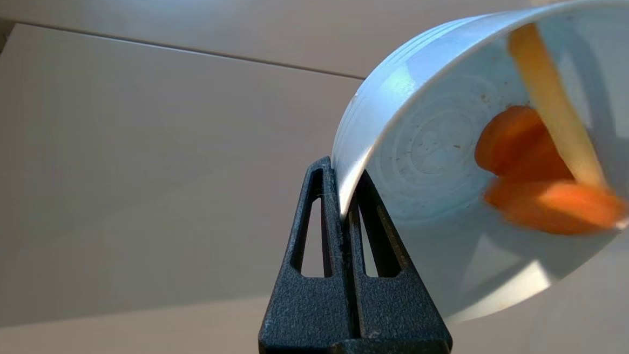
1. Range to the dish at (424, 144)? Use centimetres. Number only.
16.6
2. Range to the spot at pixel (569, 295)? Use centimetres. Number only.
32.9
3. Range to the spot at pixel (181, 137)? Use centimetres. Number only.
26.8
